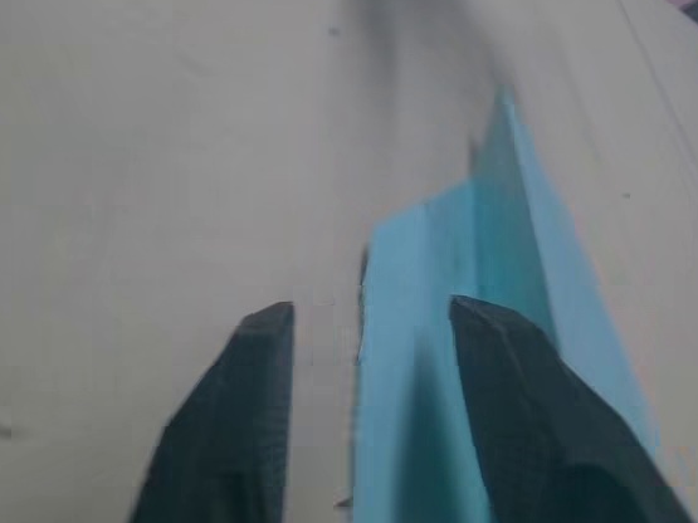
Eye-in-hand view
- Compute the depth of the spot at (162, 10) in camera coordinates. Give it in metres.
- 0.147 metres
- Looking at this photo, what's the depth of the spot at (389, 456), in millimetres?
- 105 millimetres
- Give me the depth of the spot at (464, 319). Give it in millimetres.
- 92 millimetres
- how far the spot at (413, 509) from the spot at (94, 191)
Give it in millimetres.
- 98 millimetres
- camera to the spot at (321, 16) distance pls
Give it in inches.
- 7.3 inches
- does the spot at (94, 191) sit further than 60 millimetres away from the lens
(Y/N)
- Y
